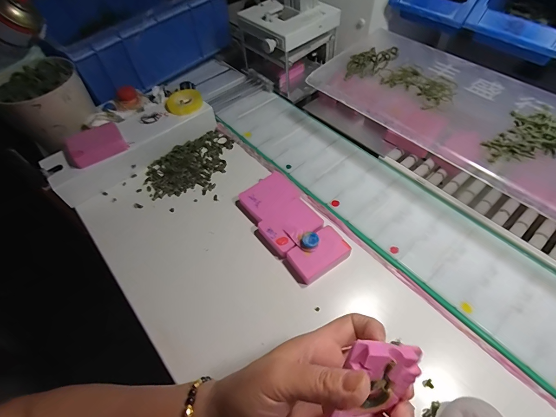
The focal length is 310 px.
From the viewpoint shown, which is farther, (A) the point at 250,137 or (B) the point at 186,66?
(B) the point at 186,66

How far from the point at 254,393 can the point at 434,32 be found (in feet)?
2.36

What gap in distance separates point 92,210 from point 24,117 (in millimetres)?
163

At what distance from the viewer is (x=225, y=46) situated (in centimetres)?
68.9

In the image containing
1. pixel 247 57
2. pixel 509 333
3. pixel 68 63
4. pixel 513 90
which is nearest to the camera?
pixel 509 333

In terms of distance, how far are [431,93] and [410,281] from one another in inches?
9.22

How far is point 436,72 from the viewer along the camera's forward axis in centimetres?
41.6

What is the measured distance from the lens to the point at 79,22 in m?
0.55

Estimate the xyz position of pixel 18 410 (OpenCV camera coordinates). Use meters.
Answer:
(-0.220, 0.171, 0.260)

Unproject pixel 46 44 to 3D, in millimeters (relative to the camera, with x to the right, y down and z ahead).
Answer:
(-373, -263, 493)

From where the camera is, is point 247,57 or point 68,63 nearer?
point 68,63

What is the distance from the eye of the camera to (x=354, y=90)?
41.6 cm

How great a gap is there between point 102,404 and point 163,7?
58.1 cm

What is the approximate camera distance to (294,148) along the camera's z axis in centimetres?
48.2

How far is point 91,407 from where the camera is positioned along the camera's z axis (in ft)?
0.85

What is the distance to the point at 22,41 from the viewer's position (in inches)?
17.66

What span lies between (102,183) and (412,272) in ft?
1.44

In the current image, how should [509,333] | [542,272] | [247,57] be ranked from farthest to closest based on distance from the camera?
1. [247,57]
2. [542,272]
3. [509,333]

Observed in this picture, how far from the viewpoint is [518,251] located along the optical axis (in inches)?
14.21

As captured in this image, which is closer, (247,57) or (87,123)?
(87,123)

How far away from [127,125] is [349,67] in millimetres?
352

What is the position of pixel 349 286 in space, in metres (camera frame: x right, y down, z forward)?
(0.147, 0.160, 0.629)

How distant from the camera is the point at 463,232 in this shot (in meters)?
0.38
